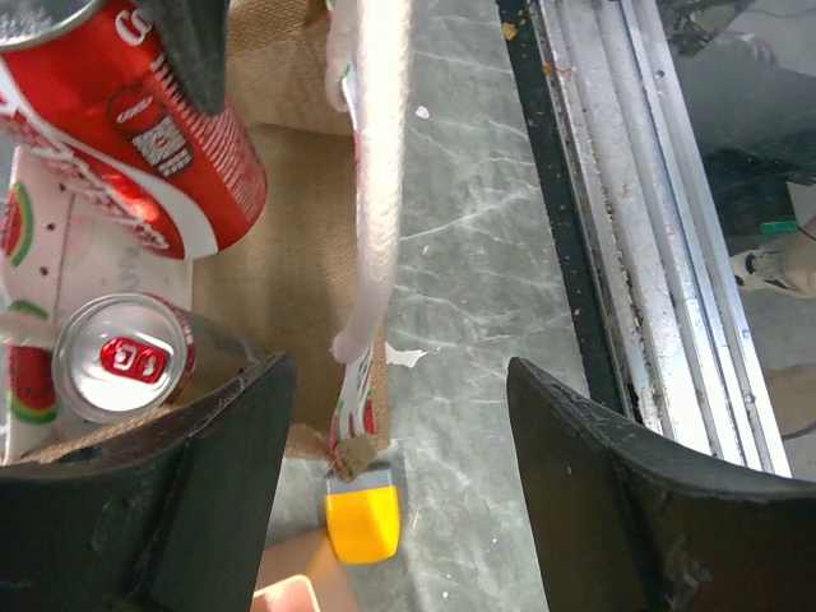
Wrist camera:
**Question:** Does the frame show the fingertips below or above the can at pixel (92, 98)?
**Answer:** below

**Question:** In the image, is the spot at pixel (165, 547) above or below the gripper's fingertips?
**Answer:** below

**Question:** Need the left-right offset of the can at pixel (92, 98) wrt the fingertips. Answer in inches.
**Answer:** 3.2 inches left

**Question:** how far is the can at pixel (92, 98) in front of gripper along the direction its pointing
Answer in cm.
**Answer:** 3.7 centimeters

